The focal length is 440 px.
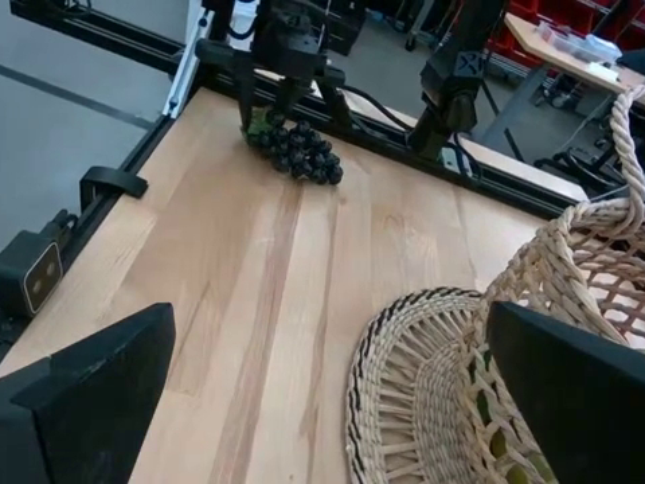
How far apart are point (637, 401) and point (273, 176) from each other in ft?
1.623

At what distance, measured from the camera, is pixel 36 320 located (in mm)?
307

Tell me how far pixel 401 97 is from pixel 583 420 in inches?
122.14

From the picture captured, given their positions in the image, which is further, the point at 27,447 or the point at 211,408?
the point at 211,408

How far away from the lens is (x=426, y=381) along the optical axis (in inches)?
15.90

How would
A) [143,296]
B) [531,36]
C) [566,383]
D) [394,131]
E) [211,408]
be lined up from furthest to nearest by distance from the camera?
[531,36], [394,131], [143,296], [211,408], [566,383]

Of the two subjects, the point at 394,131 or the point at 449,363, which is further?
the point at 394,131

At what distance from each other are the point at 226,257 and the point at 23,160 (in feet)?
4.644

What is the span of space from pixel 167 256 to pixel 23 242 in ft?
0.409

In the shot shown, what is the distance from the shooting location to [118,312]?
0.337 meters

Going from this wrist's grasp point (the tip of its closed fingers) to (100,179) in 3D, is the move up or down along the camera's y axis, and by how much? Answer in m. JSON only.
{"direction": "up", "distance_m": 0.082}

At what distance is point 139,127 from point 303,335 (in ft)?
5.560

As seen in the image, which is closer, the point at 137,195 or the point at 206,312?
the point at 206,312

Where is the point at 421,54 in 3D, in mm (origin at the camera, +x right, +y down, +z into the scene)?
(850, -1629, 3853)

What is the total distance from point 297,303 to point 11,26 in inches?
93.49

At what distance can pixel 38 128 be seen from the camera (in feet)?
5.127

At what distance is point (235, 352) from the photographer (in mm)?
355

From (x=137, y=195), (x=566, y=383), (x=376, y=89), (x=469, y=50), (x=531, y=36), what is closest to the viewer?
(x=566, y=383)

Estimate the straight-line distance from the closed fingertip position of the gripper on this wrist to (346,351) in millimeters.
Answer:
302

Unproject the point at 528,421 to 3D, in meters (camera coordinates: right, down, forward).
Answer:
(0.044, 0.038, 0.095)

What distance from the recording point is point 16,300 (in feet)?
0.925

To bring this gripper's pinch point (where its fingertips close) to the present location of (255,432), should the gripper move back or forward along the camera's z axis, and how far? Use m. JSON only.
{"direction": "forward", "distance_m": 0.207}

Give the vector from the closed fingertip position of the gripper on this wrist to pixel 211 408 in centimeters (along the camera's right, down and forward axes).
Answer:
(-8.4, 10.4, 20.6)

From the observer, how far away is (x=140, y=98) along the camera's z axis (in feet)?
6.340

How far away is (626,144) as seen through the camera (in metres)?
0.345

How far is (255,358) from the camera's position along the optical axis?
0.358m

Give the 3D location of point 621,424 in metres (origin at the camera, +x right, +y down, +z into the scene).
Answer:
(0.048, 0.029, 0.073)
